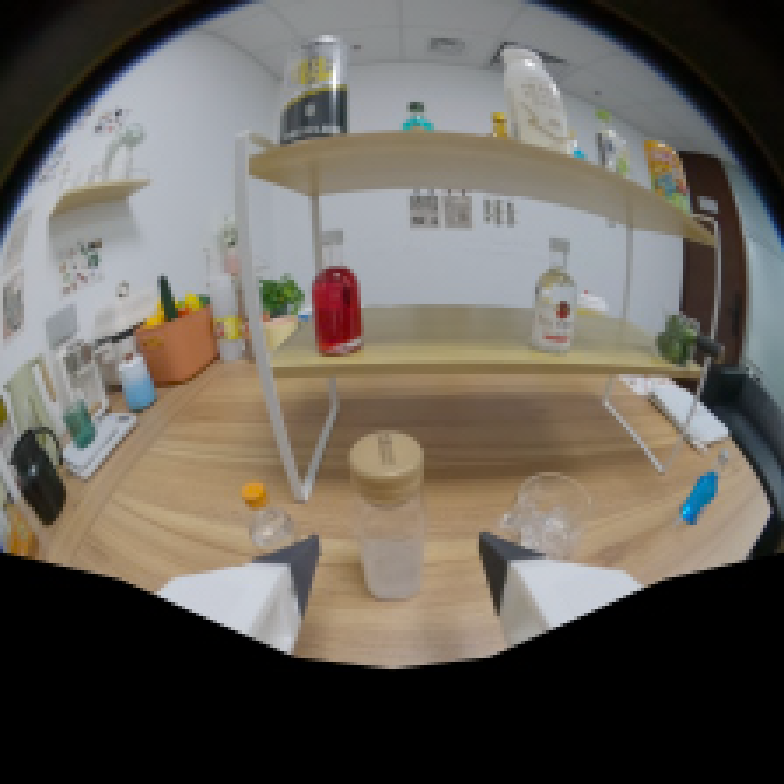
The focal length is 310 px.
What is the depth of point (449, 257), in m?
1.834
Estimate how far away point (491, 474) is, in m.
0.336
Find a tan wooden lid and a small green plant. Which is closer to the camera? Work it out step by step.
Tan wooden lid: pixel (386, 467), depth ≈ 14.5 cm
Small green plant: pixel (278, 299), depth ≈ 129.2 cm
Compare the depths: 14.5 < 129.2
Closer: tan wooden lid
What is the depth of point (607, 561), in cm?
20.4
